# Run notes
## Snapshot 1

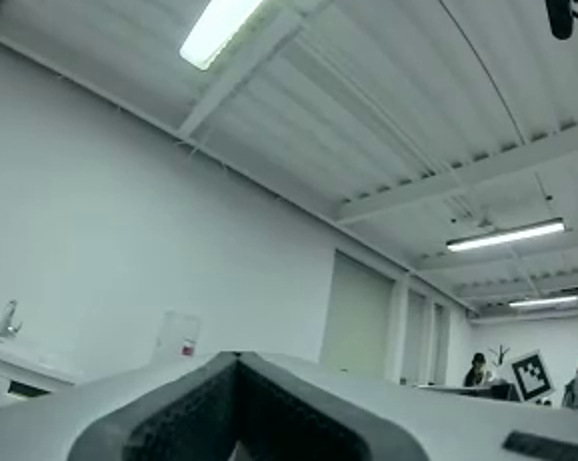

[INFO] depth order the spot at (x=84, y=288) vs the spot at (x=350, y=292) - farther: the spot at (x=350, y=292)
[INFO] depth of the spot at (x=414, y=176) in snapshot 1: 2.79 m
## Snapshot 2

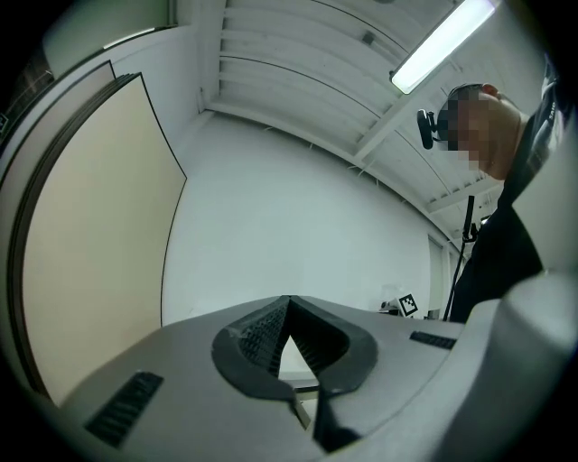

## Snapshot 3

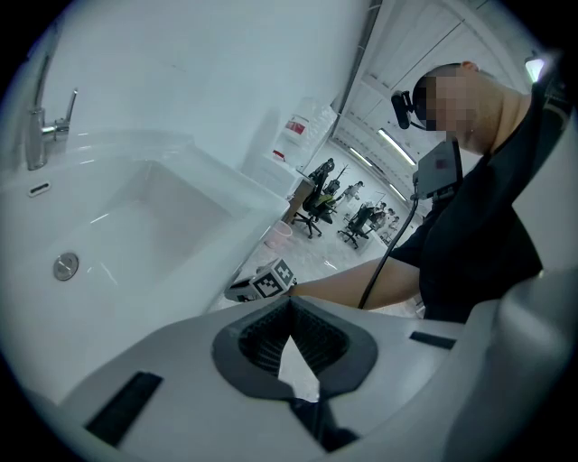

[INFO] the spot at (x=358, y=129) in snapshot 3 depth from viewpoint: 3.56 m
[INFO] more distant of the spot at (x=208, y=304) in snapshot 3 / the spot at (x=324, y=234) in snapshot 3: the spot at (x=324, y=234) in snapshot 3
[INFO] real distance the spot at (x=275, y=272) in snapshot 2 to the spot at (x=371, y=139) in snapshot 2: 1.70 m
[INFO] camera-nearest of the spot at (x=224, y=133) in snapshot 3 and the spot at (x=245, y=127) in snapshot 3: the spot at (x=224, y=133) in snapshot 3
